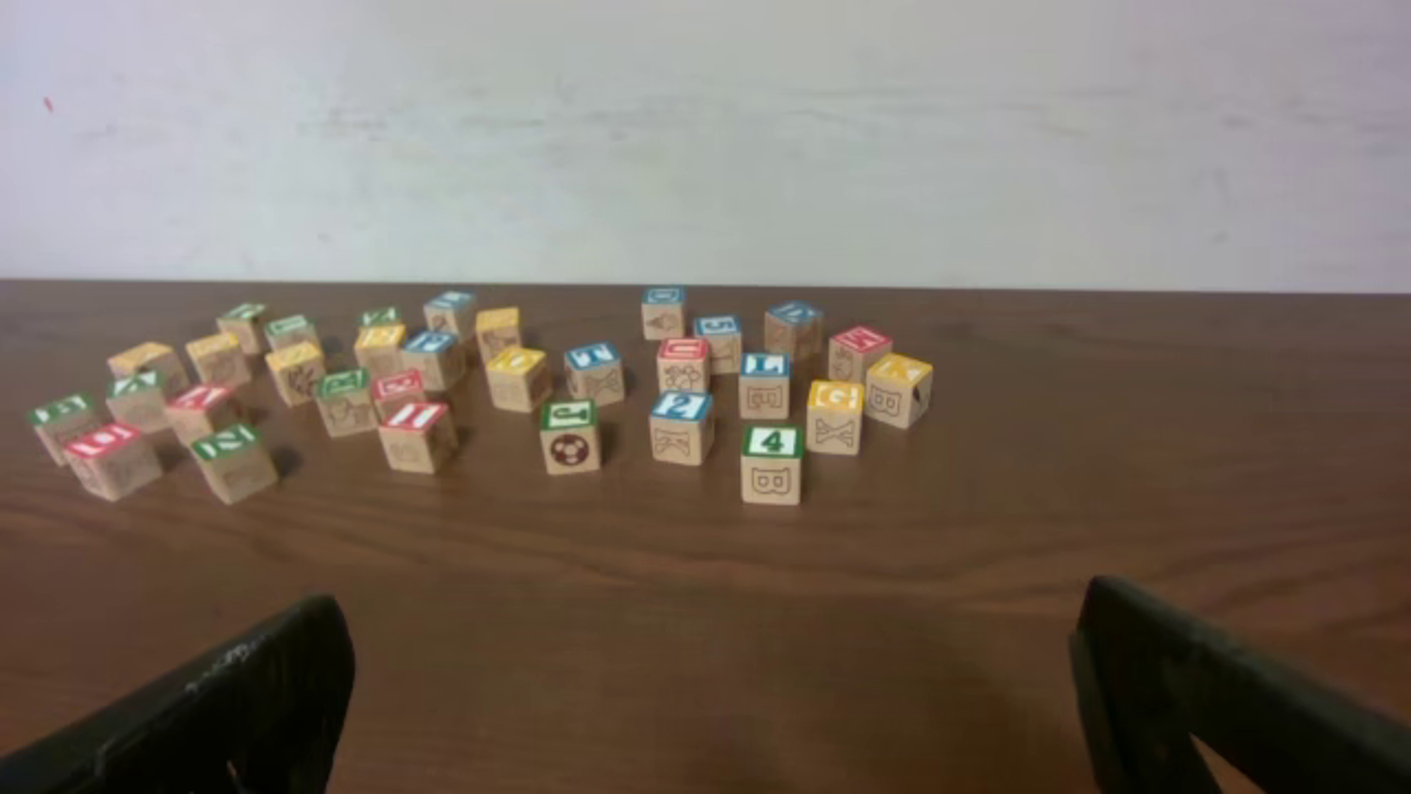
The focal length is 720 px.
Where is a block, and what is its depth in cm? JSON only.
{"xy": [898, 376], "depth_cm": 42.0}
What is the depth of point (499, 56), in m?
0.559
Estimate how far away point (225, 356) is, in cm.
50.1
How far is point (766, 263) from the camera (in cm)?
61.6
